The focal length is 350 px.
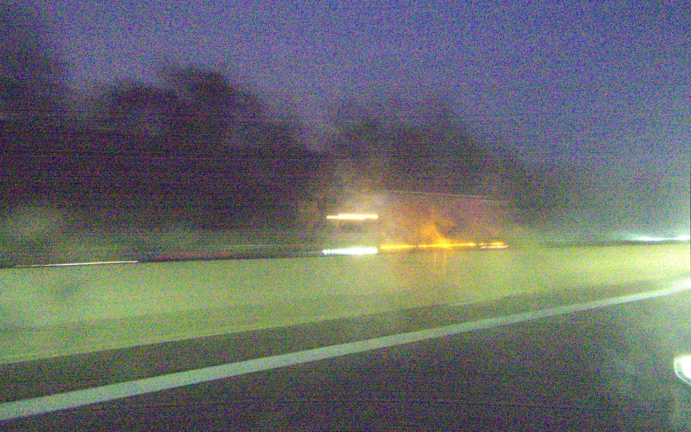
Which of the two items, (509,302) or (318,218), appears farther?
(318,218)

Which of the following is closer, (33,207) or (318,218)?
(33,207)

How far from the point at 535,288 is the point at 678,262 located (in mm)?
7152

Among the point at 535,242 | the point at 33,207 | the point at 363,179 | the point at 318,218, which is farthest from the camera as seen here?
the point at 363,179

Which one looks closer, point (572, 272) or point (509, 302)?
point (509, 302)

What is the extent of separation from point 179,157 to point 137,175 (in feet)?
37.9

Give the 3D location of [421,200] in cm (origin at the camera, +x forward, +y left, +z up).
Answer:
(2187, -451, 108)

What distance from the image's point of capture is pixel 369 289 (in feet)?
19.0

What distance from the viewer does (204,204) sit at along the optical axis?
2987cm

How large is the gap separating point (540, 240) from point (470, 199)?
51.6 ft

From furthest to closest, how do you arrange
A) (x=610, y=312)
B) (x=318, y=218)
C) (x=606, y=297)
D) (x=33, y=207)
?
(x=318, y=218)
(x=33, y=207)
(x=606, y=297)
(x=610, y=312)

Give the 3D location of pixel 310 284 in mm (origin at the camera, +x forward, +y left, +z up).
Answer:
(5351, 566, -950)

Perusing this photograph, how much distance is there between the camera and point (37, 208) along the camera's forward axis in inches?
945

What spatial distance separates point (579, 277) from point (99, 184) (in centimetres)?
3006

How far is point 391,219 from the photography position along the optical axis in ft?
68.9

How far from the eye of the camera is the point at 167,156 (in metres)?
37.4

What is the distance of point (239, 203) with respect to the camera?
3114cm

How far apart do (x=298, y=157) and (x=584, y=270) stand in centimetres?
3892

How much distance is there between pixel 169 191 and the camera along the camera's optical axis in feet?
94.2

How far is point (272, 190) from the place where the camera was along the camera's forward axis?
3286cm

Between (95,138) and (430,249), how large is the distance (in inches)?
1532

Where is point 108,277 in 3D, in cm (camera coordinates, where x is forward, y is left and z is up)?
(414, 280, -66)

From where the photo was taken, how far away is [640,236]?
11516mm
